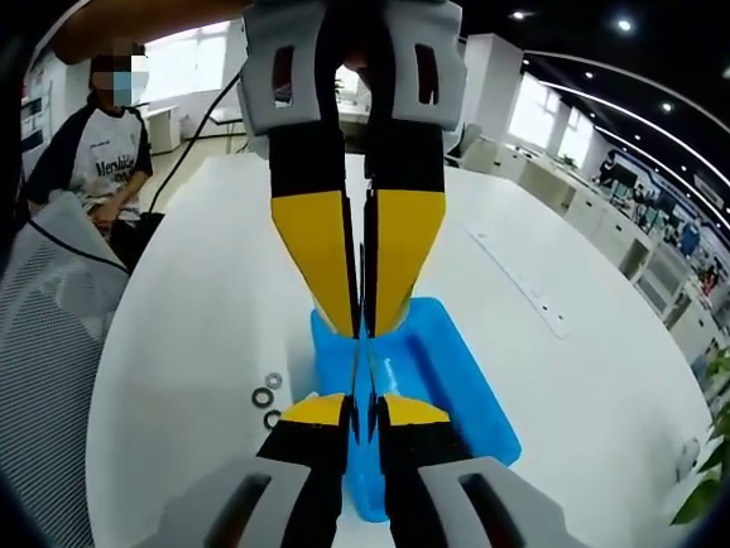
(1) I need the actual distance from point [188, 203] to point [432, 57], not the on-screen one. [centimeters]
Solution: 50.8 centimeters
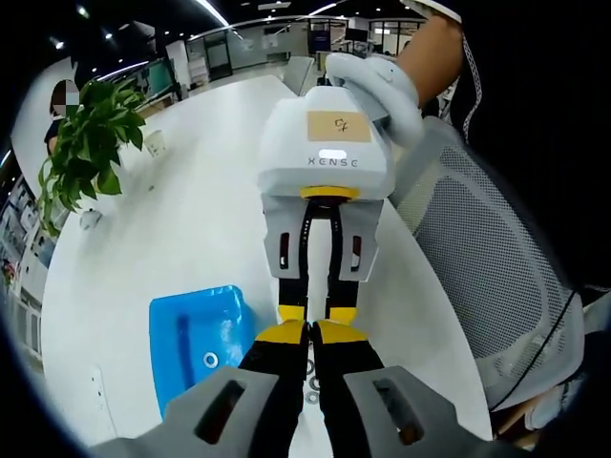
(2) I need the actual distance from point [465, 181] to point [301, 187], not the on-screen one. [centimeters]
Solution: 27.1 centimeters
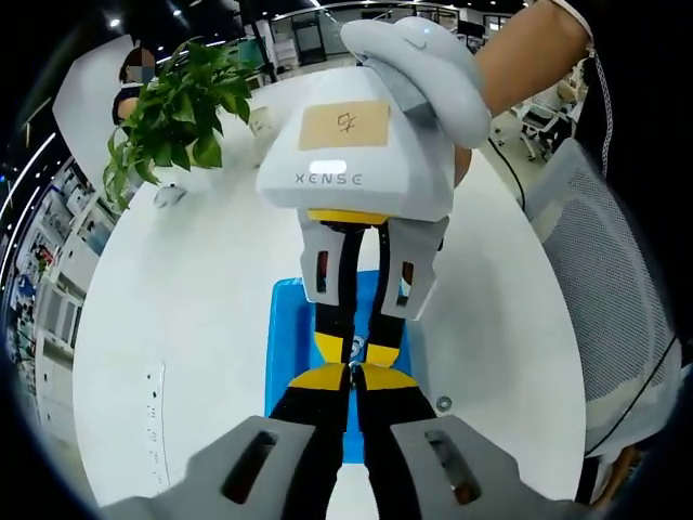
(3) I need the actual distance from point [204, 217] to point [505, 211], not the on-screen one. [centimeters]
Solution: 54.3 centimeters
